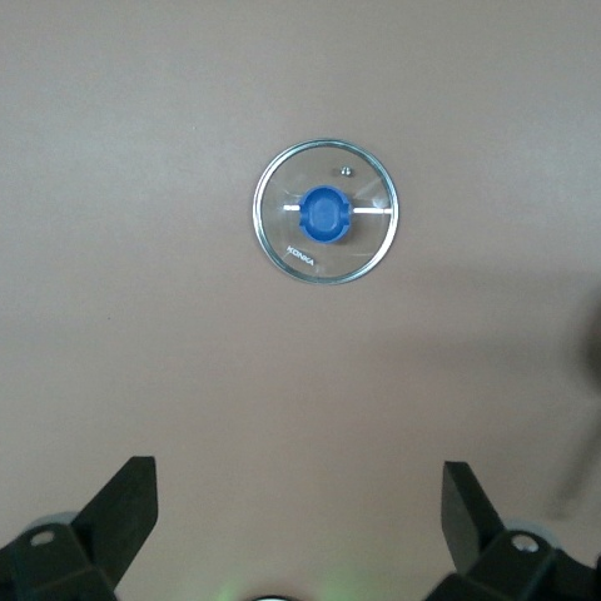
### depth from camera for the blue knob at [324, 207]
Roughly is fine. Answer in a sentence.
That's 53cm.

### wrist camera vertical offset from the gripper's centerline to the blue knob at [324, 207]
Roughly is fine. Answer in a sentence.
The blue knob at [324, 207] is 14cm up.

